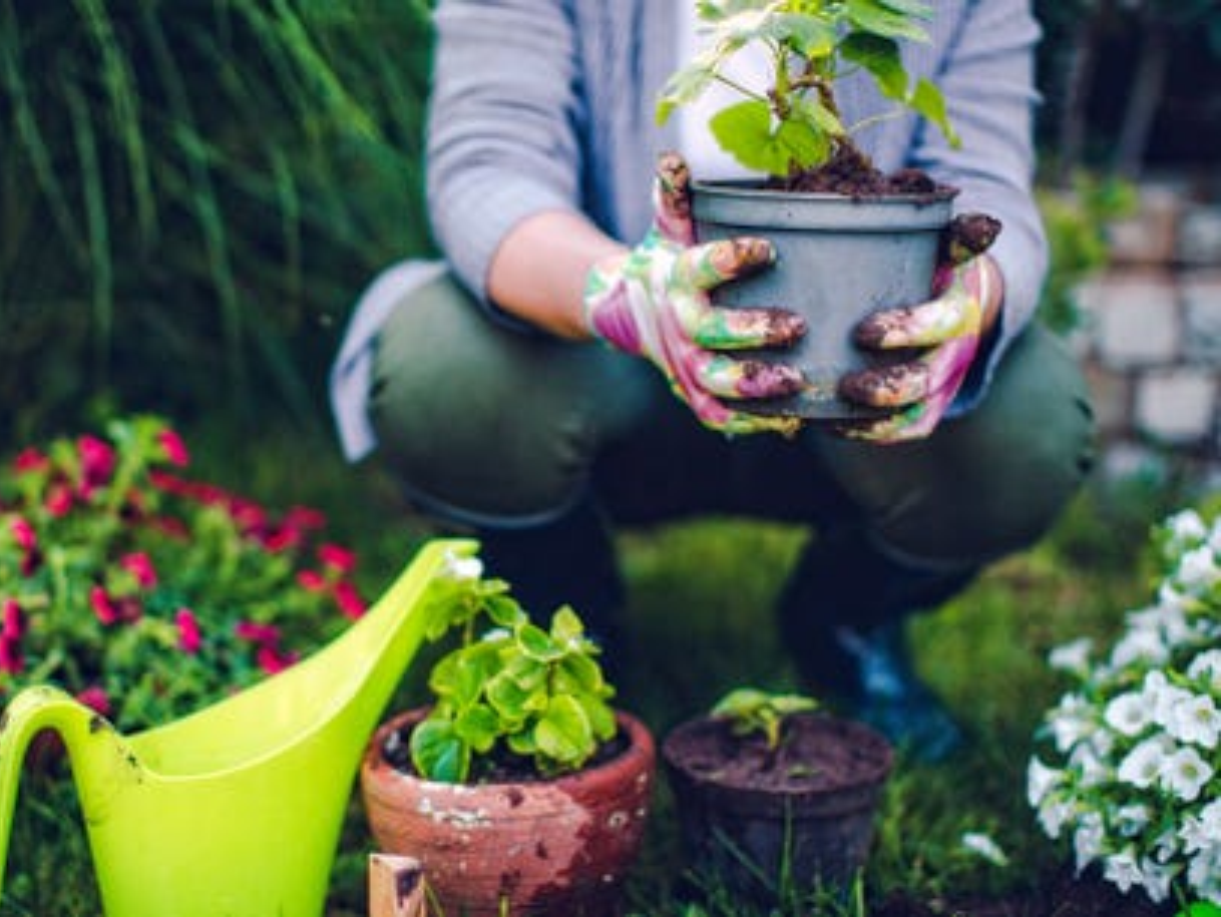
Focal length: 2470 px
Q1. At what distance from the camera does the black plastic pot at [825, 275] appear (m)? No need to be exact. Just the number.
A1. 1.35

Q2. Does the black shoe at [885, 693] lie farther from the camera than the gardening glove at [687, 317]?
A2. yes

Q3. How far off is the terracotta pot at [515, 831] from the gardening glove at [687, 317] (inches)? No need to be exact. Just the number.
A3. 12

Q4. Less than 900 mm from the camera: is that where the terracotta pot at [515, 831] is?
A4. no

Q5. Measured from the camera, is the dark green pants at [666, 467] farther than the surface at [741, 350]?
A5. yes

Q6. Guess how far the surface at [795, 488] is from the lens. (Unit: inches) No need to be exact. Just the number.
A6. 69

